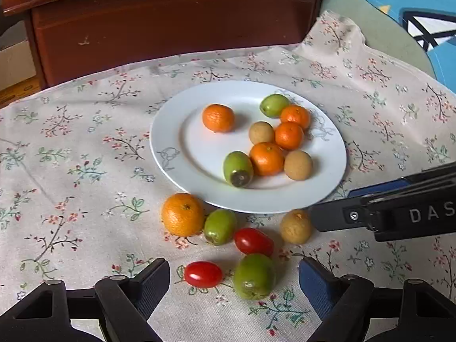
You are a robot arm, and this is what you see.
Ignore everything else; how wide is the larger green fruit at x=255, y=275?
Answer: It's about 2.9 centimeters across.
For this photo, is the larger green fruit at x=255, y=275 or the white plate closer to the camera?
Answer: Should be the larger green fruit.
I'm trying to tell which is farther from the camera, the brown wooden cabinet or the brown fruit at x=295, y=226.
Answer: The brown wooden cabinet is further away.
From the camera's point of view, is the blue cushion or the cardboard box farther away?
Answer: That's the cardboard box.
